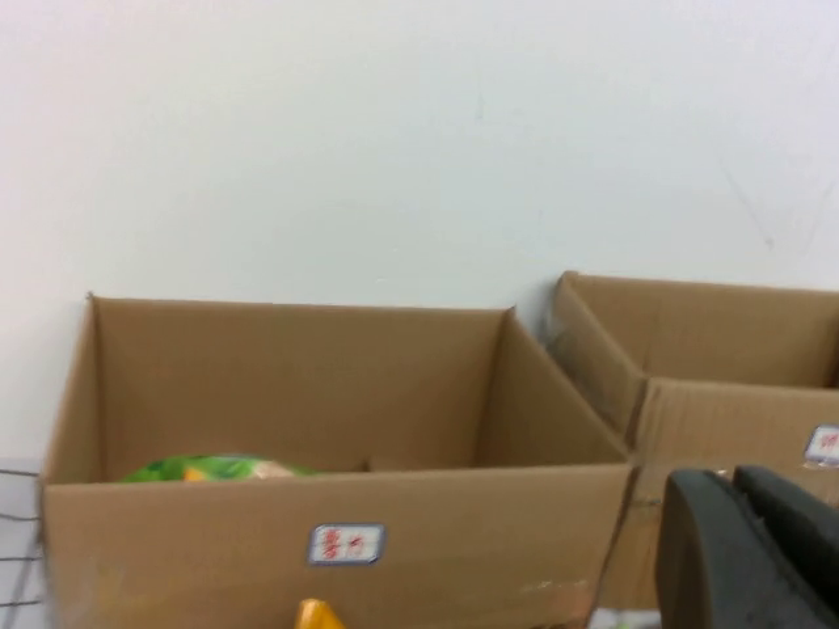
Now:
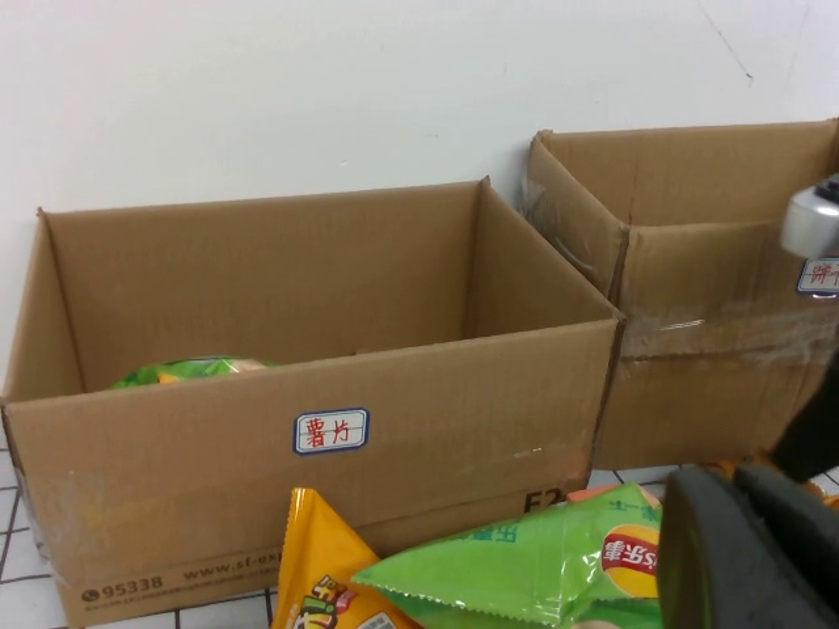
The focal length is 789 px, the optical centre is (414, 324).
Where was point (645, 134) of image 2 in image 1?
[667, 285]
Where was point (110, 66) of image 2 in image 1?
[181, 174]
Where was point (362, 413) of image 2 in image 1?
[377, 529]
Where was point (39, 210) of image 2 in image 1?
[90, 293]
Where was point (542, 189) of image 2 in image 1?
[565, 326]
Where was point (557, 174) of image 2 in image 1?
[582, 315]
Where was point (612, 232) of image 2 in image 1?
[631, 380]
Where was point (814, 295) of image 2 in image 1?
[821, 463]
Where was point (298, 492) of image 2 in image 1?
[308, 603]
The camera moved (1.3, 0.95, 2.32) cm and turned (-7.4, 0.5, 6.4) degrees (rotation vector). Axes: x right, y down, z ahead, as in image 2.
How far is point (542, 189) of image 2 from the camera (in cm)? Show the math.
Match in image 1: (565, 326)
Lens distortion: small
With the camera's turn undone = (565, 326) rotated by (7.4, -0.5, -6.4) degrees = (553, 207)
Shift in y = 207 - 189 = 18 px
Pixels from centre = 207 - 324 = -117 px
Depth = (focal length * move down - pixels from centre * move ahead) / shift = (789 * 0.95 - (-117) * 2.32) / 18 = (749.55 - (-271.44)) / 18 = 1020.99 / 18 = 56.7 cm
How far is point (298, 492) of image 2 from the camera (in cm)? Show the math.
Match in image 1: (308, 603)
Lens distortion: small
With the camera's turn undone = (308, 603) rotated by (7.4, -0.5, -6.4) degrees = (330, 503)
Shift in x = 330 - 298 = 32 px
Pixels from centre = 330 - 414 = -84 px
Depth = (focal length * move right - pixels from centre * move ahead) / shift = (789 * 1.3 - (-84) * 2.32) / 32 = (1025.7 - (-194.88)) / 32 = 1220.58 / 32 = 38.1 cm
